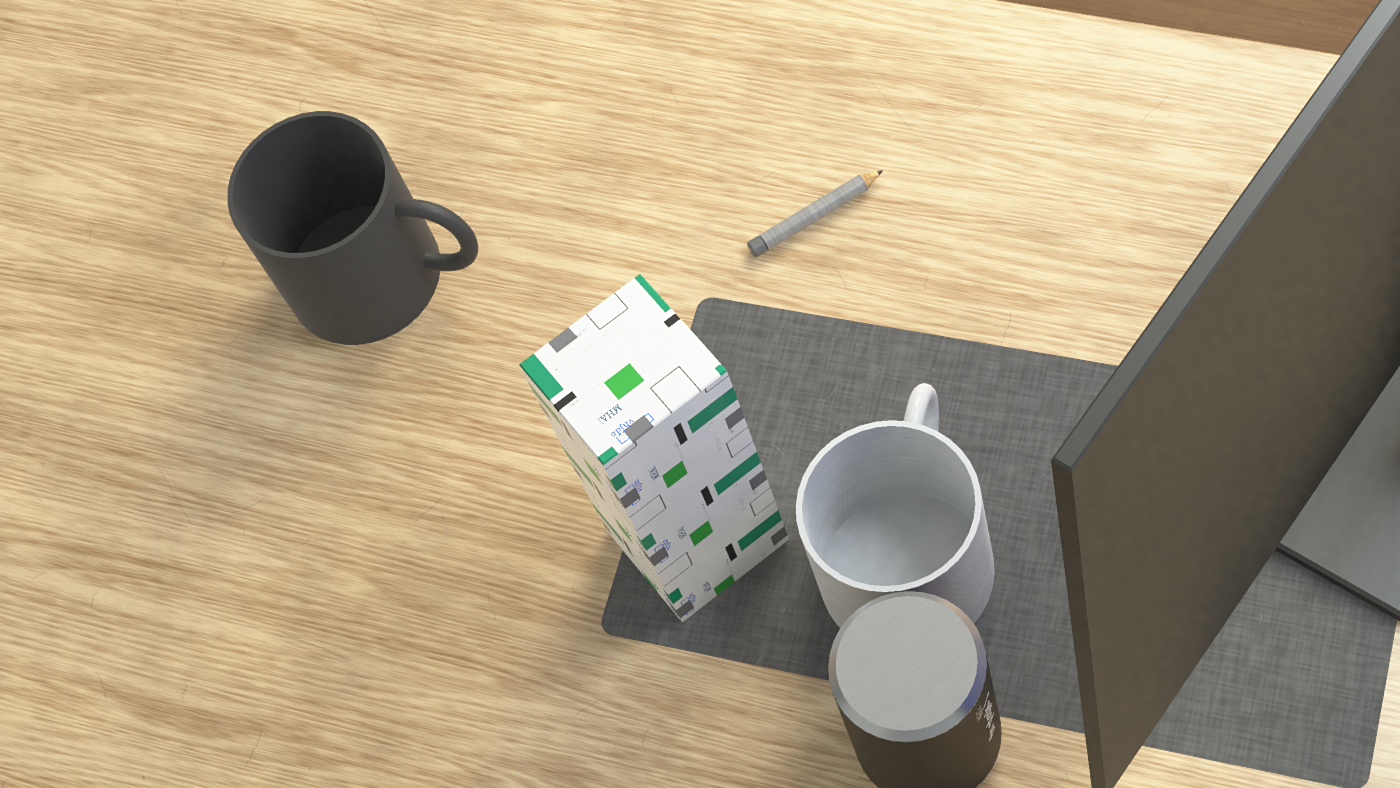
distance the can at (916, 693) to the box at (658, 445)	0.17 metres
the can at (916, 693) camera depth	1.18 metres
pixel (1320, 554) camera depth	1.28 metres
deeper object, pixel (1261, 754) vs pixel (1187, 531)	pixel (1261, 754)
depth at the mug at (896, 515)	1.34 metres
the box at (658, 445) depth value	1.18 metres
